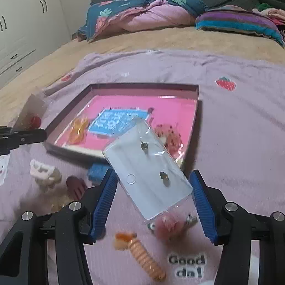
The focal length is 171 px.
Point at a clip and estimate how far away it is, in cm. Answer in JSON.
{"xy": [45, 171], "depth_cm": 26.0}
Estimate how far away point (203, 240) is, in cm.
17.2
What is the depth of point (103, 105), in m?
0.427
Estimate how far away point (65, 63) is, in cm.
88.7
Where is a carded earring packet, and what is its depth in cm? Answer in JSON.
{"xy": [148, 171], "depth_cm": 11.6}
